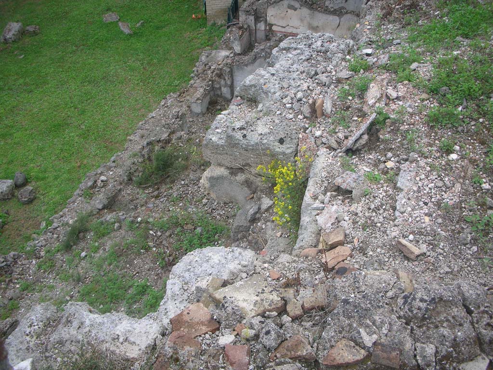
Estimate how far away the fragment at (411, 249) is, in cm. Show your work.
Edge pixels: (396, 240), (423, 254)
True size ~ 16.8 cm
Apparent size = sqrt((423 - 396)**2 + (254 - 240)**2) = 30 px
Focal length ~ 500 px
Distance = focal length * true size / apparent size = 500 * 16.8 / 30 = 280.0 cm
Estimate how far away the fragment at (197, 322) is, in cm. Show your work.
Edge pixels: (172, 331), (206, 307)
True size ~ 20.2 cm
Apparent size = sqrt((206 - 172)**2 + (331 - 307)**2) = 42 px
Distance = focal length * true size / apparent size = 500 * 20.2 / 42 = 240.5 cm
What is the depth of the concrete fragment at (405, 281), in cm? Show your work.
Edge pixels: (397, 269), (410, 292)
True size ~ 13.9 cm
Apparent size = sqrt((410 - 397)**2 + (292 - 269)**2) = 26 px
Distance = focal length * true size / apparent size = 500 * 13.9 / 26 = 267.3 cm
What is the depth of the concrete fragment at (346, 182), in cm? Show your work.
Edge pixels: (333, 181), (363, 181)
True size ~ 19.5 cm
Apparent size = 363 - 333 = 30 px
Distance = focal length * true size / apparent size = 500 * 19.5 / 30 = 325.0 cm
